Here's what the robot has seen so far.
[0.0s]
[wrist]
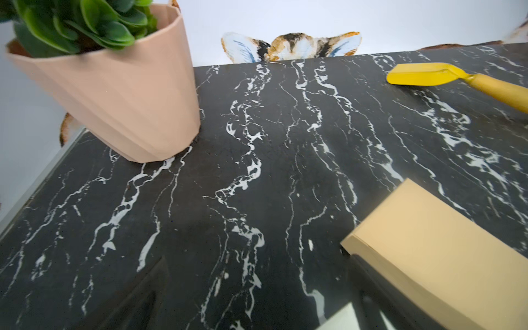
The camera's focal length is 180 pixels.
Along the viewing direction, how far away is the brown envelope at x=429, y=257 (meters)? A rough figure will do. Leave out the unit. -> 0.15
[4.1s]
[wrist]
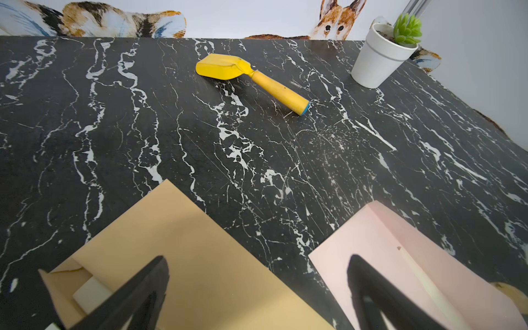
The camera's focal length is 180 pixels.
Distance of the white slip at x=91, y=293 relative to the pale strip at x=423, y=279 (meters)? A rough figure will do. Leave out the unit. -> 0.32
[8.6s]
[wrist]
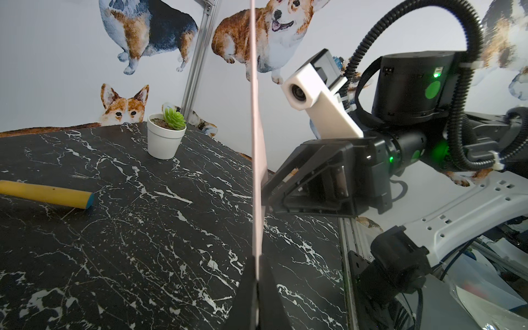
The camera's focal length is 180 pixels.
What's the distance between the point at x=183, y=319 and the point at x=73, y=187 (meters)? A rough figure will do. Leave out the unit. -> 0.28
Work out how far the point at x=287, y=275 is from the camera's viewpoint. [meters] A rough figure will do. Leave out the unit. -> 0.36
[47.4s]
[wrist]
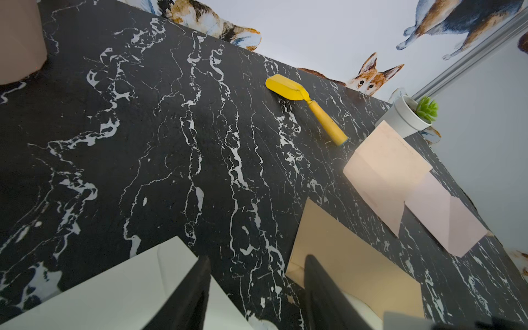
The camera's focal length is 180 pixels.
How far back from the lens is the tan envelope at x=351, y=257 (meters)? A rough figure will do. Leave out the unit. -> 0.26
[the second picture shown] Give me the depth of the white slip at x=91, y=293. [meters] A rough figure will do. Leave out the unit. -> 0.14
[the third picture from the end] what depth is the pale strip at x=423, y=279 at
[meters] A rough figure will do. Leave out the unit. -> 0.20
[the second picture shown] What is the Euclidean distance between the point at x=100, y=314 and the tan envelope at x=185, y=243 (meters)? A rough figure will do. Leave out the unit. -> 0.12
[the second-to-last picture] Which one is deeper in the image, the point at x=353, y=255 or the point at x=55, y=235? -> point at x=353, y=255
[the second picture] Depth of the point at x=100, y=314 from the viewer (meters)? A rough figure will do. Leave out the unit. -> 0.06
